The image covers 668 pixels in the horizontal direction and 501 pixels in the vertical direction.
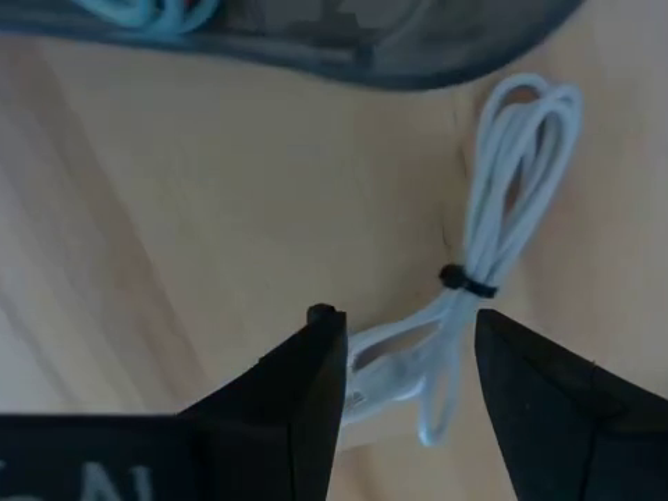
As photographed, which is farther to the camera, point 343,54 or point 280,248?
point 280,248

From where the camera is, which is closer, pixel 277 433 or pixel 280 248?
pixel 277 433

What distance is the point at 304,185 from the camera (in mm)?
139

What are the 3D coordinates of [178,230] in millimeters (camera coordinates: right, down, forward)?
(-48, -6, 146)

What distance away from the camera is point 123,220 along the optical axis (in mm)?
145

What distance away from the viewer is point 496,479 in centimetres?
17.3

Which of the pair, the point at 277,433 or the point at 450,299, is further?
the point at 450,299

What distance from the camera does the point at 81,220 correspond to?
5.76 inches

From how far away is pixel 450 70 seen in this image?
124 millimetres

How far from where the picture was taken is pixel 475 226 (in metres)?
0.127

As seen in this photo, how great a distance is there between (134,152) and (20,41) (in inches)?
1.53

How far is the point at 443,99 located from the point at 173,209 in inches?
3.45

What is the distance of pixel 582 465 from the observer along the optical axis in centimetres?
6.0

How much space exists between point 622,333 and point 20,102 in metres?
0.203

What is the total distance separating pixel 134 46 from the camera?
12.9 centimetres

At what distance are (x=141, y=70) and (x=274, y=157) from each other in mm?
43

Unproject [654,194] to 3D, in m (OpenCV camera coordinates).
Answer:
(0.102, -0.018, 0.133)
